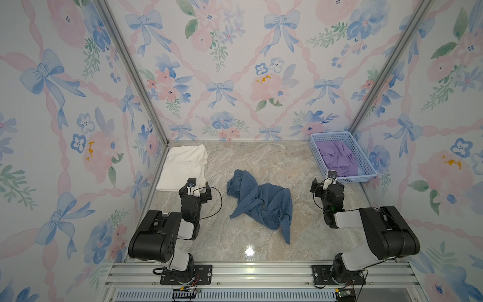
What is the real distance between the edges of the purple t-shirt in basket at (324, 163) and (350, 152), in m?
0.204
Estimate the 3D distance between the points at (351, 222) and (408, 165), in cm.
42.7
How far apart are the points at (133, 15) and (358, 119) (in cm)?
120.9
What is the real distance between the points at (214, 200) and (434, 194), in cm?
89.2
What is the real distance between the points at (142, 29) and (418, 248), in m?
1.178
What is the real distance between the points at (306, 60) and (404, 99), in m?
0.459
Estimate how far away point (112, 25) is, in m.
0.738
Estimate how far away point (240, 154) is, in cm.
116.8
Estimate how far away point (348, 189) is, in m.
1.016
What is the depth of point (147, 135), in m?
1.068
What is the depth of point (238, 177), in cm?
101.9
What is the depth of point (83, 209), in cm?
62.2
